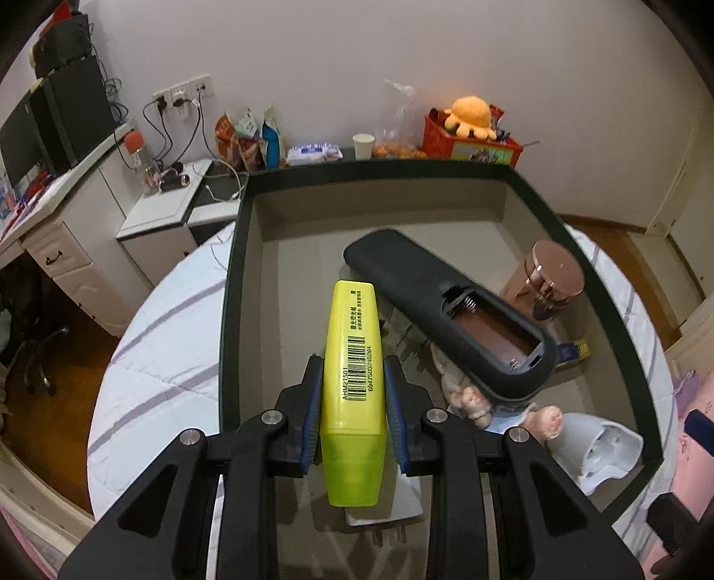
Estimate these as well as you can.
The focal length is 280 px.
Give the depth of the blue-yellow pack at <574, 353> relative to the camera.
A: 79 millimetres
B: 247 millimetres
C: 139 millimetres
Answer:
C: 139 millimetres
Please tell me the depth of the low cabinet at <170, 214> as seen from the camera.
A: 1114 millimetres
B: 706 millimetres
Answer:
B: 706 millimetres
At what distance from the camera does the black remote at <429, 290> appear?
A: 50 millimetres
B: 30 millimetres
C: 83 millimetres
D: 140 millimetres
Answer:
D: 140 millimetres
How far does the camera sit from the rose-gold jar at <551, 279>?
A: 132 millimetres
B: 79 millimetres
Answer:
A: 132 millimetres
How far are the rose-gold jar at <551, 279> and the blue-yellow pack at <574, 353> from each other?
A: 60 millimetres
B: 32 millimetres
Answer:
A: 60 millimetres
What's the depth of the dark-rimmed box at <230, 286> in this frame?
A: 214 millimetres
B: 130 millimetres
C: 79 millimetres
Answer:
B: 130 millimetres
What is the depth value of the yellow highlighter at <355, 375>?
A: 105 millimetres
B: 63 millimetres
C: 173 millimetres
Answer:
A: 105 millimetres
Which has the lower depth value, the small pink plush toy at <473, 399> or the spot at <153, 105>?
A: the spot at <153, 105>
B: the small pink plush toy at <473, 399>
Answer:
B: the small pink plush toy at <473, 399>
